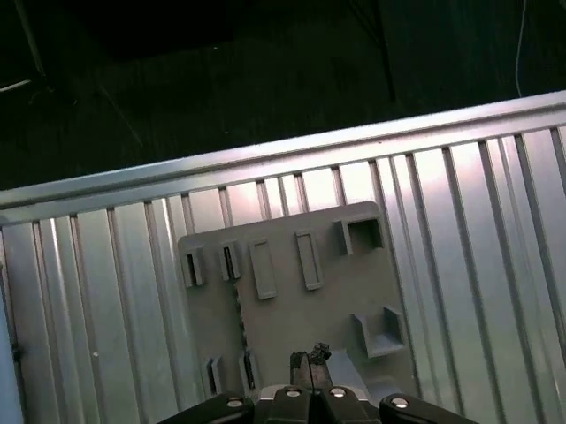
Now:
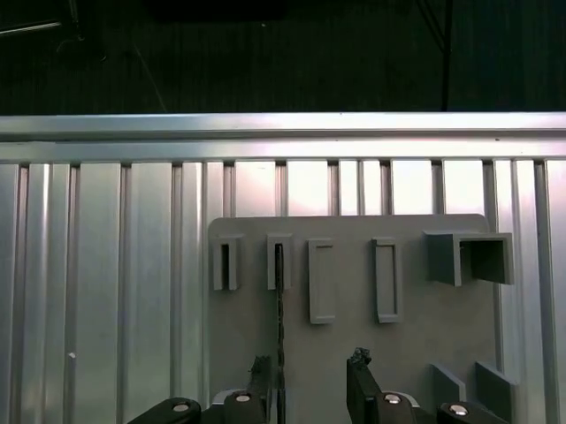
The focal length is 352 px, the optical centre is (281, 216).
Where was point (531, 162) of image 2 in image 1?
[403, 156]
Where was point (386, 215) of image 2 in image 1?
[303, 212]
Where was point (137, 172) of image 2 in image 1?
[119, 213]
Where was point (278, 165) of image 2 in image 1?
[221, 189]
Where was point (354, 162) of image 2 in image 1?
[275, 178]
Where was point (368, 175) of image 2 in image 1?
[287, 185]
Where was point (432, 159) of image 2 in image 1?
[331, 166]
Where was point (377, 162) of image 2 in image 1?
[291, 175]
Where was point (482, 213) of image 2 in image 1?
[373, 199]
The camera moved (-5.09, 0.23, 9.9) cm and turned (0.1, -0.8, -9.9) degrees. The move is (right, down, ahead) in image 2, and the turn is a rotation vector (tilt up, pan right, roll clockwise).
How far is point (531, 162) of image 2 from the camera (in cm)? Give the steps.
Same point in image 1: (403, 156)
Lens distortion: small
Corrected for the turn = (403, 156) rotated by (-0.1, 0.8, 9.9) degrees = (417, 179)
Disparity in x = 417 − 531 = -114 px
Pixels from centre = 417 − 281 = 136 px
Depth = (focal length × move right − pixels from centre × move ahead) / disparity = (352 × (-5.09) − 136 × 9.9) / (-114) = (-1791.68 − 1346.4) / (-114) = -3138.08 / (-114) = 27.5 cm
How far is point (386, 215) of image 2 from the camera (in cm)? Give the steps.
Same point in image 1: (303, 212)
Lens distortion: small
Corrected for the turn = (303, 212) rotated by (-0.1, 0.8, 9.9) degrees = (308, 217)
Disparity in x = 308 − 386 = -78 px
Pixels from centre = 308 − 281 = 27 px
Depth = (focal length × move right − pixels from centre × move ahead) / disparity = (352 × (-5.09) − 27 × 9.9) / (-78) = (-1791.68 − 267.3) / (-78) = -2058.98 / (-78) = 26.4 cm
